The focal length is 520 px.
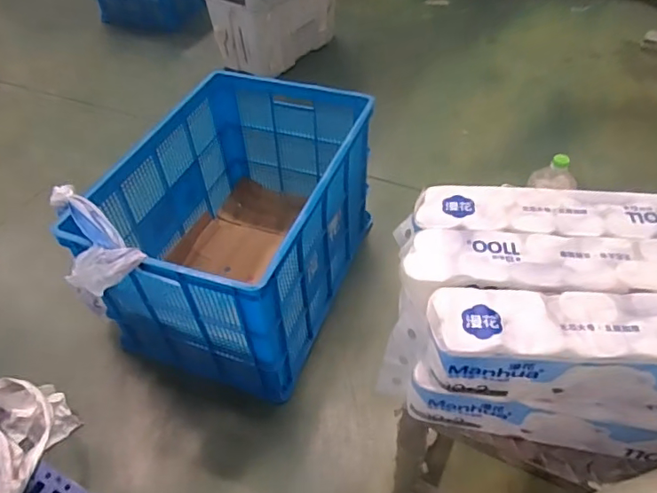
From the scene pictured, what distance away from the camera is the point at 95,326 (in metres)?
1.739

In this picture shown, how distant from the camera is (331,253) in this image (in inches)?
61.53

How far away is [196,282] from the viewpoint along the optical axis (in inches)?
44.34

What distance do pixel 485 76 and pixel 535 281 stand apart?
2254 mm

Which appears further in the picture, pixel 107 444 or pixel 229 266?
pixel 229 266

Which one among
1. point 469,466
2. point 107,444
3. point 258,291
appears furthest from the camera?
point 107,444

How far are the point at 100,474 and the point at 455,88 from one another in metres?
2.390

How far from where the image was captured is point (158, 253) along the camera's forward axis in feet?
5.206

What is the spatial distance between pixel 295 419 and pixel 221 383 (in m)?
0.225

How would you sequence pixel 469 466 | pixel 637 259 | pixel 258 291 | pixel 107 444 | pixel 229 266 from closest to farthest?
pixel 637 259 → pixel 258 291 → pixel 469 466 → pixel 107 444 → pixel 229 266

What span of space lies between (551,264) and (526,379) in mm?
175

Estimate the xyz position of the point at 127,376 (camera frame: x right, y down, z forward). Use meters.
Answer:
(-0.591, 0.382, 1.524)

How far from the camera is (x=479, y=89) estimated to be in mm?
2741

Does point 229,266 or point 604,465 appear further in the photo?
point 229,266

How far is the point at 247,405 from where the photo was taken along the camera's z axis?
54.19 inches

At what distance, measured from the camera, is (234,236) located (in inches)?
72.82

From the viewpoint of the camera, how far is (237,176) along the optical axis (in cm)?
191.0

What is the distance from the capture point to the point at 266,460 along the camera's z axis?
4.260 feet

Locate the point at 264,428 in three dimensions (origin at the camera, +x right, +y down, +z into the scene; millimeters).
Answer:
(-167, 474, 1349)

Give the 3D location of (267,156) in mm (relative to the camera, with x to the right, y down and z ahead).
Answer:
(-220, -326, 1875)

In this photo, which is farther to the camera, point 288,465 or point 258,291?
point 288,465

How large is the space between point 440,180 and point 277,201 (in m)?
0.725

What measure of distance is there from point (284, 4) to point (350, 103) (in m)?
1.198
